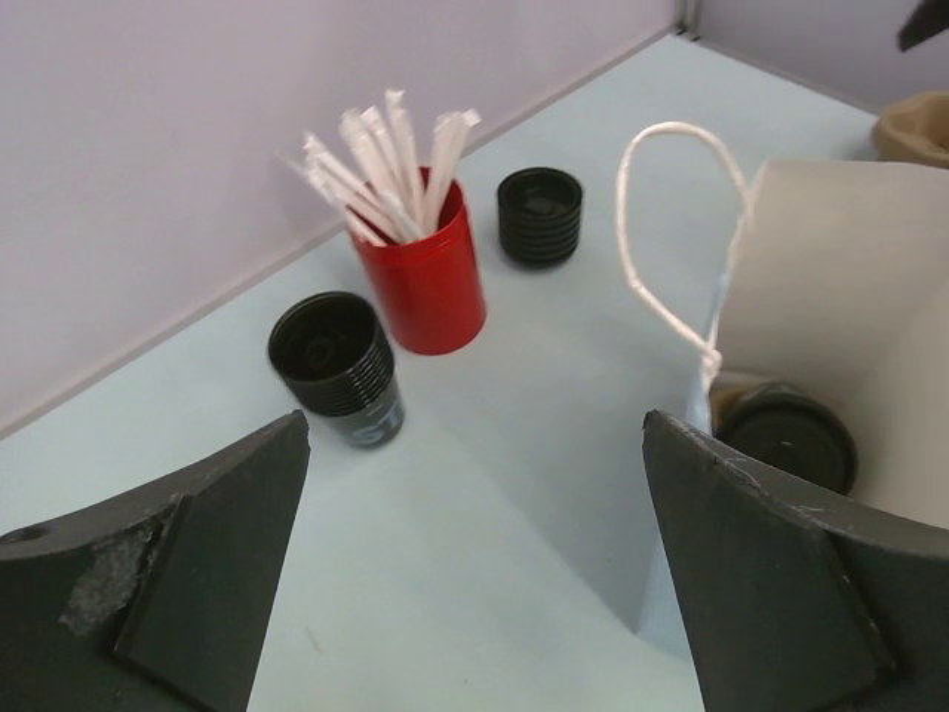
Prompt: The paper bag near x=832, y=304, left of the hand or right of it?
Response: Right.

Prompt: Along the gripper's pointing direction, would the paper bag near x=832, y=304 lie beyond a 80 millimetres advance? Write 1 for yes and 0 for no.
Response: 1

